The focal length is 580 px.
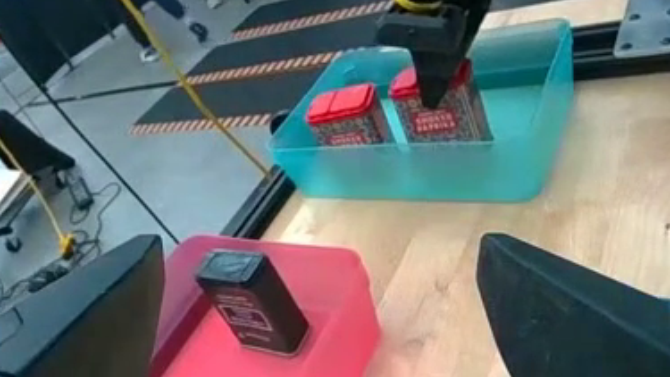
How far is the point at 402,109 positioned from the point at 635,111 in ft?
0.634

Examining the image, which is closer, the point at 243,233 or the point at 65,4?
the point at 243,233

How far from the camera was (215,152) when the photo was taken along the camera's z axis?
2767mm

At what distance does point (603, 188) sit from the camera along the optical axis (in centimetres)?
46.4

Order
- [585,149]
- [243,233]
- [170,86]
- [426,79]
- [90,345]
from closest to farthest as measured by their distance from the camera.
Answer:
[90,345] → [426,79] → [585,149] → [243,233] → [170,86]

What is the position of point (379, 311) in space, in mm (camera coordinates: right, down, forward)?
(32, 93, 449)

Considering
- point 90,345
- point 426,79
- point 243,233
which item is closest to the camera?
point 90,345

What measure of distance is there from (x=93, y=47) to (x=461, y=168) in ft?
18.955

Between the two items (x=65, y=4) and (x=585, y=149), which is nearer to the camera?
(x=585, y=149)

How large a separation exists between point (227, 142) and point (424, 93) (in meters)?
2.411

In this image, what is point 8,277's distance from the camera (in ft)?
8.435

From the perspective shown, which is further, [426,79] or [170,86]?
[170,86]

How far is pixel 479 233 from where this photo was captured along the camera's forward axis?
47.5 cm

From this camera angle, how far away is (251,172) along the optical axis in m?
2.487

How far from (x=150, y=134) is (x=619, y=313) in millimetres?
3417

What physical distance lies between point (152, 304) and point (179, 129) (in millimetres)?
3194

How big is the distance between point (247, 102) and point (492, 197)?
2.686 meters

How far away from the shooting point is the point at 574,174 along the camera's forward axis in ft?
1.596

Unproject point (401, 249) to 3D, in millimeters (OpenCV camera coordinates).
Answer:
(53, 50, 493)

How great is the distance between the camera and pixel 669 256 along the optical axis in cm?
39.8

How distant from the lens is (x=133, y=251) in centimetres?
9.3

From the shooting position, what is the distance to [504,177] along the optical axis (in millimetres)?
475

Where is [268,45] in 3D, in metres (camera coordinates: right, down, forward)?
(-0.427, -0.912, 3.639)
